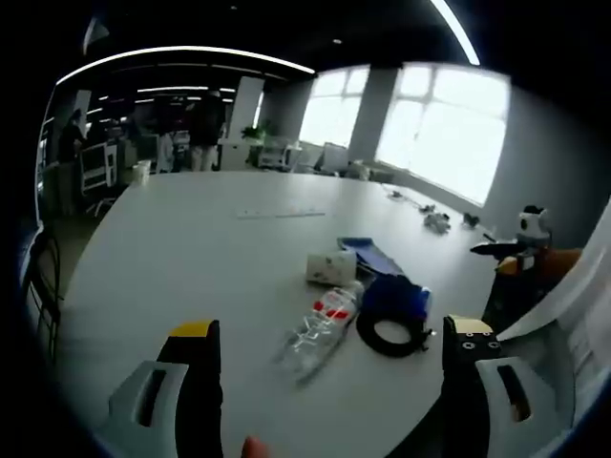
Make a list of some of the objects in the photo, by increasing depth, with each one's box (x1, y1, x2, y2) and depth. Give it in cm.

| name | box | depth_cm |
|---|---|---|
| clear plastic bottle | [276, 281, 364, 381] | 19.6 |
| black ring | [356, 312, 430, 358] | 29.1 |
| blue plastic object | [361, 275, 431, 321] | 32.8 |
| white paper cup | [306, 251, 357, 286] | 33.4 |
| blue plastic object | [338, 238, 404, 276] | 47.2 |
| office chair | [320, 142, 348, 177] | 247.5 |
| office chair | [257, 136, 289, 168] | 310.2 |
| green potted plant | [242, 126, 265, 142] | 311.5 |

